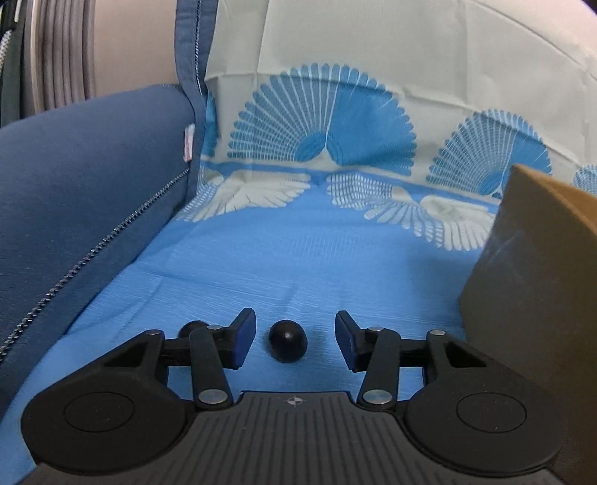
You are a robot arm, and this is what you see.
What is the distance between the camera and the bright blue fan-patterned cloth seen at (335,254)?
about 0.263 m
Give me the difference in range between the small dark round fruit seen at (287,340) and the point at (471,360), the first being farther.
about 0.097 m
Is the camera more than 0.18 m away from the point at (382,345)?
nope
